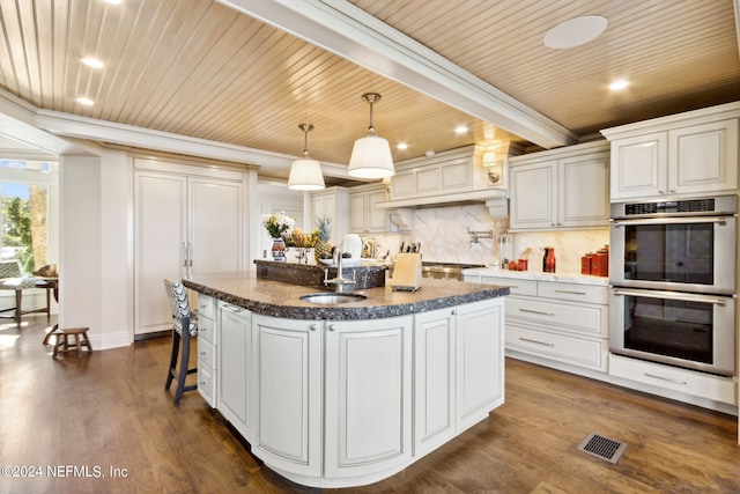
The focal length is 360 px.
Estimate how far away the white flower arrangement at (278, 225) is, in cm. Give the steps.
Opposite edges: (261, 223), (295, 223)
Actual size ≈ 30.0 cm
Size in the image = 295 - 261 = 34 px
Depth = focal length × actual size / size in the image = 360 × 30.0 / 34 = 317.6 cm
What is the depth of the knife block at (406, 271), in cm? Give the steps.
Opposite edges: (406, 252), (406, 291)
Actual size ≈ 26.5 cm
Size in the image = 291 - 252 = 39 px
Depth = focal length × actual size / size in the image = 360 × 26.5 / 39 = 244.6 cm
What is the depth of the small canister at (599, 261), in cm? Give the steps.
Opposite edges: (600, 249), (600, 276)
Actual size ≈ 27.2 cm
Size in the image = 276 - 249 = 27 px
Depth = focal length × actual size / size in the image = 360 × 27.2 / 27 = 362.7 cm
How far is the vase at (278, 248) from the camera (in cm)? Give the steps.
Opposite edges: (278, 238), (278, 261)
Actual size ≈ 21.8 cm
Size in the image = 261 - 238 = 23 px
Depth = focal length × actual size / size in the image = 360 × 21.8 / 23 = 341.2 cm
